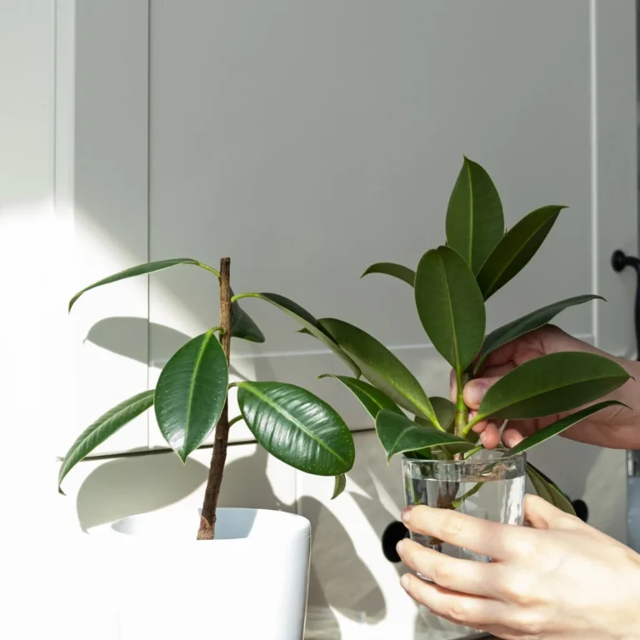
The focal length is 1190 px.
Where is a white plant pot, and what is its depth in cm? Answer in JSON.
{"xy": [207, 576], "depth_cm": 74.0}
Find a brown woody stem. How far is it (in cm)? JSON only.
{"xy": [225, 415], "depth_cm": 78.7}
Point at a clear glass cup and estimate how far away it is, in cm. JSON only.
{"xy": [468, 491], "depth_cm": 81.1}
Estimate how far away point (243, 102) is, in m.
0.941
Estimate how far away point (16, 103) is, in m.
0.866
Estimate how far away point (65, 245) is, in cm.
85.7
